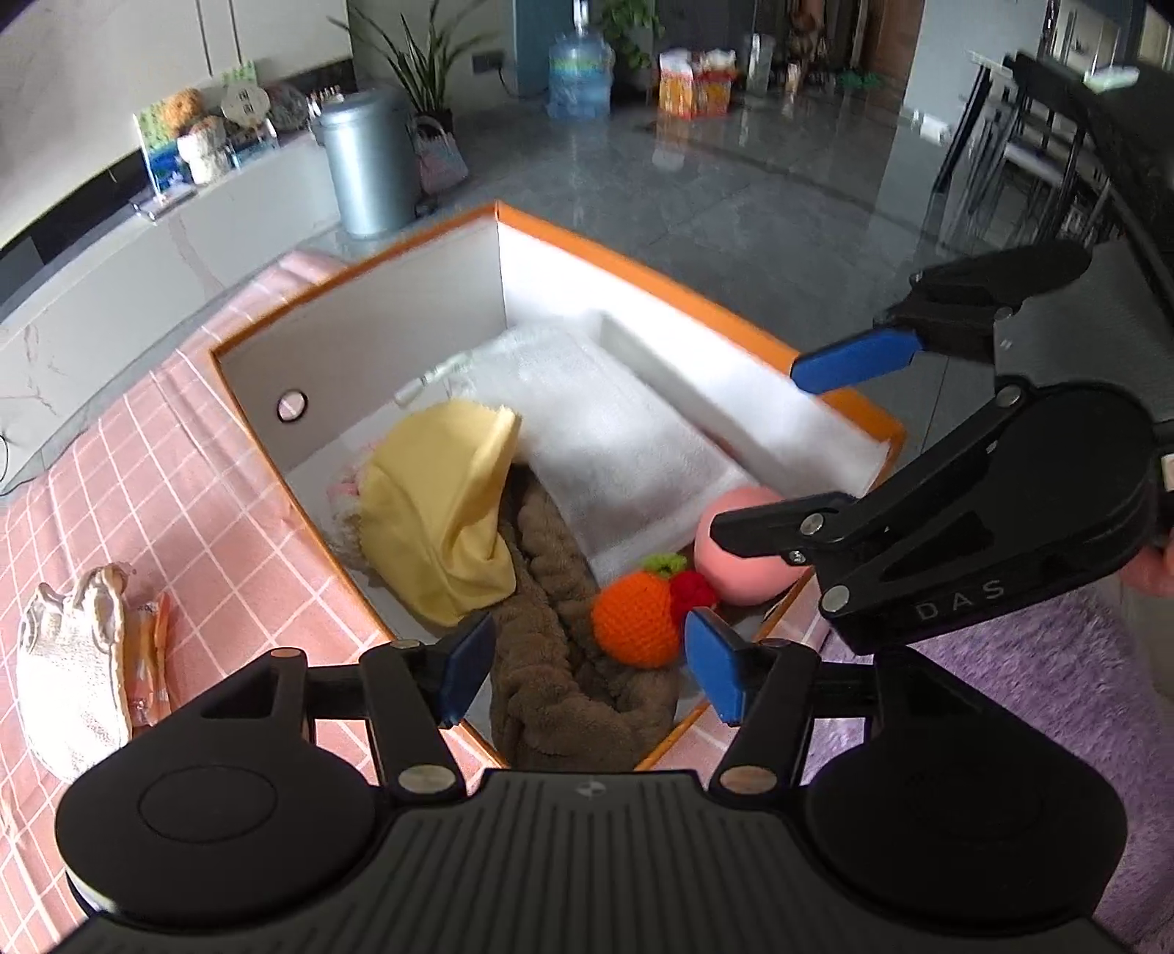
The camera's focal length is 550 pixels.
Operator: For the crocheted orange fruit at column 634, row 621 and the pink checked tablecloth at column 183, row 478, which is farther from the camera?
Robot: pink checked tablecloth
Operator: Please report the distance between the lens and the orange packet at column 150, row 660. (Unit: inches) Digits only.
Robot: 8.6
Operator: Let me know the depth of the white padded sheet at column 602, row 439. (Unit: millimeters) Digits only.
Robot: 272
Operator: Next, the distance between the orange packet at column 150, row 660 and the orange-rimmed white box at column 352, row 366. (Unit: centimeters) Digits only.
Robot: 21.6
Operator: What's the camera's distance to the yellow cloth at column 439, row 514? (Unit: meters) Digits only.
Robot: 0.229
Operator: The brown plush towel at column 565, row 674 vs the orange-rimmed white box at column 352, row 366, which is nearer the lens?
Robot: brown plush towel
